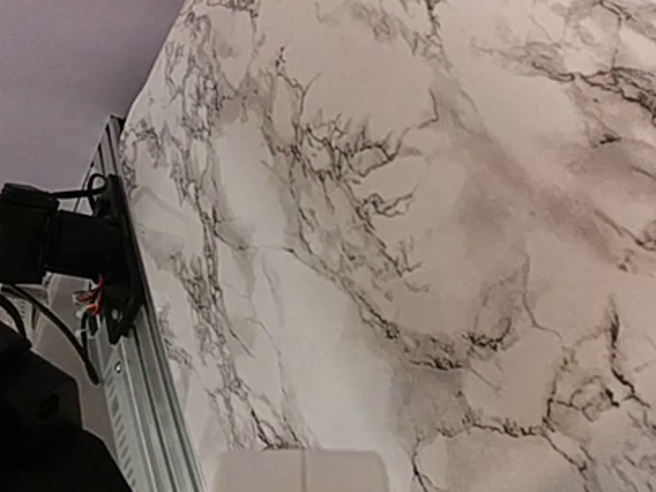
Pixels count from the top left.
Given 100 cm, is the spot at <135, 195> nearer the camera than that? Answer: Yes
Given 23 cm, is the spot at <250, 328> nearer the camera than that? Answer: No
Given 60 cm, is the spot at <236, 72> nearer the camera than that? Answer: Yes
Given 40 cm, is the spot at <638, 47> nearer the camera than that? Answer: Yes
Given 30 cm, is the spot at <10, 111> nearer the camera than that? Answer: No
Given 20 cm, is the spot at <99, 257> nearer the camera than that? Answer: No
